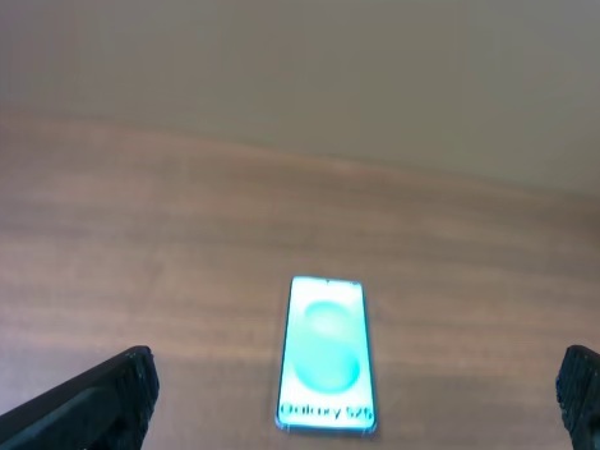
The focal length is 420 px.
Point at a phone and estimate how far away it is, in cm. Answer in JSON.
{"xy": [327, 380], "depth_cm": 30.4}
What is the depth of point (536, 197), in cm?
68.4
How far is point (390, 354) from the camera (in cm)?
34.7
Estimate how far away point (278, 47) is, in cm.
54.9
